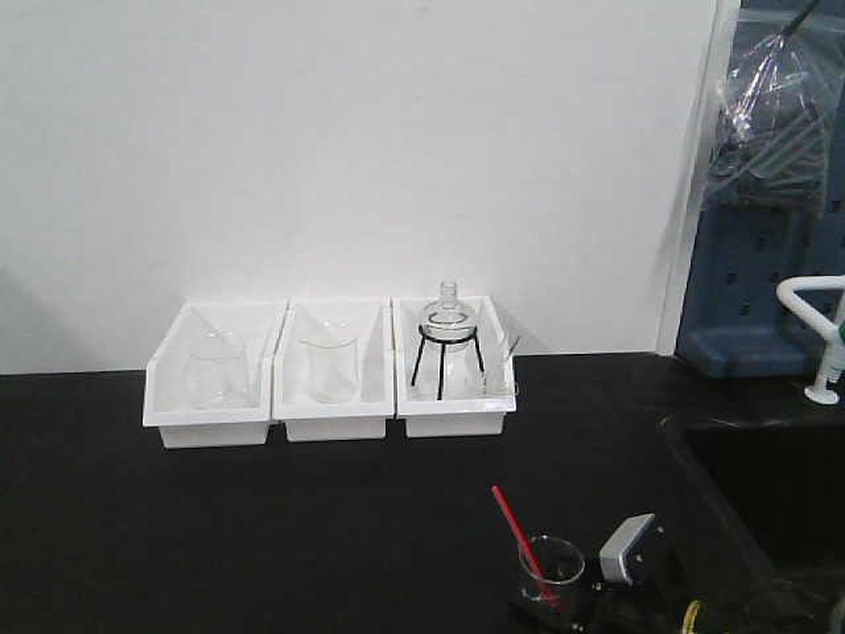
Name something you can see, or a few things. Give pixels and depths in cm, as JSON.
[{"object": "blue pegboard drying rack", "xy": [737, 324], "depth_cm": 105.7}, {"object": "clear round-bottom flask", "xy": [446, 325], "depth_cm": 90.2}, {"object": "clear plastic bag", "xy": [773, 139], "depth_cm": 87.7}, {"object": "black wire flask stand", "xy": [441, 362], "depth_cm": 103.2}, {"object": "white lab faucet", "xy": [821, 392], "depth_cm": 94.2}]
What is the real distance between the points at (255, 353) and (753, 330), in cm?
79.9
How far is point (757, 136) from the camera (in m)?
0.876
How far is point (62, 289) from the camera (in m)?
0.972
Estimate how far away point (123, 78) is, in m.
0.864
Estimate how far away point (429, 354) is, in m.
1.046
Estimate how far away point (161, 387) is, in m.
0.837
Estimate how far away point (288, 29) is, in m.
0.857
